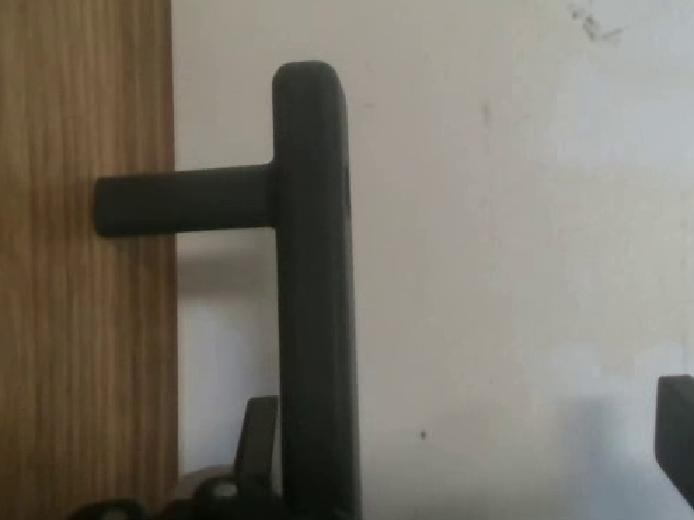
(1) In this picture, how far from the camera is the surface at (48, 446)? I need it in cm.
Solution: approximately 16.0 cm
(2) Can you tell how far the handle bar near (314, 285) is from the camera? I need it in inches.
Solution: approximately 6.7 in
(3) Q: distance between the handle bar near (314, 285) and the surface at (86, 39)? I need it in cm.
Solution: approximately 7.8 cm
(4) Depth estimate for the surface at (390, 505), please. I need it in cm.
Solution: approximately 23.2 cm
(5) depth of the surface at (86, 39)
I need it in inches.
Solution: approximately 7.5 in
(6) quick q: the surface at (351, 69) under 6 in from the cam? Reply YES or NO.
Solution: NO
